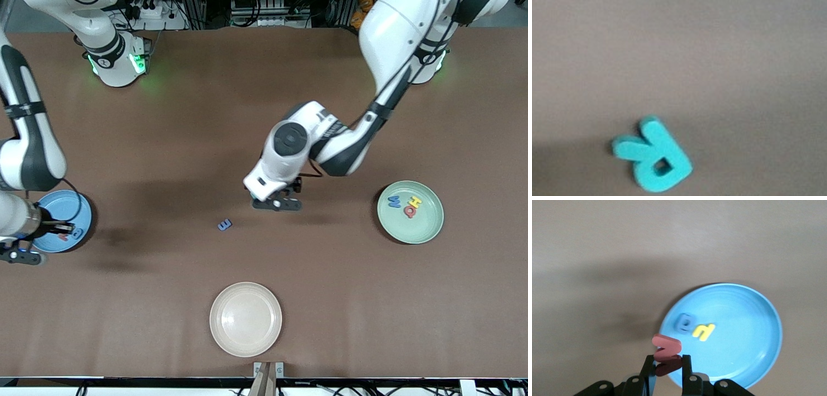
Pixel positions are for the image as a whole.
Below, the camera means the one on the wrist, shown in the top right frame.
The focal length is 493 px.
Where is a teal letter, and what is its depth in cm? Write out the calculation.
Position in the image: (655, 156)
Endpoints: (636, 136), (674, 186)
Span in the image = sqrt((674 - 636)^2 + (186 - 136)^2) = 63 px
True span ≈ 3.1 cm
Distance = focal length * true span / span in the image = 493 * 3.1 / 63 = 24.3 cm
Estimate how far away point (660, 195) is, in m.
0.247
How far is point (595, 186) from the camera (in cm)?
24.3
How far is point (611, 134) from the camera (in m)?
0.239
